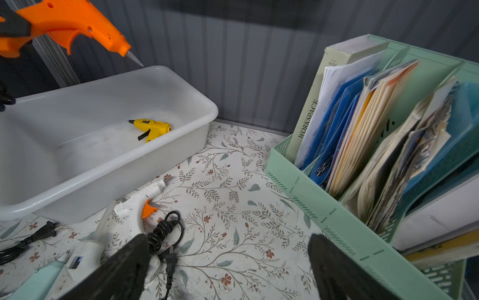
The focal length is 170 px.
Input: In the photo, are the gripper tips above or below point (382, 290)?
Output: Above.
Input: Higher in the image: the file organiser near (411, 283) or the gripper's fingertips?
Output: The gripper's fingertips.
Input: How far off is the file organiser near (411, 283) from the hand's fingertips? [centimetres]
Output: 34.1 cm.
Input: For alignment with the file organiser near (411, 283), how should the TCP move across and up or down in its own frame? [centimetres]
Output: Right 26.8 cm / down 19.5 cm.
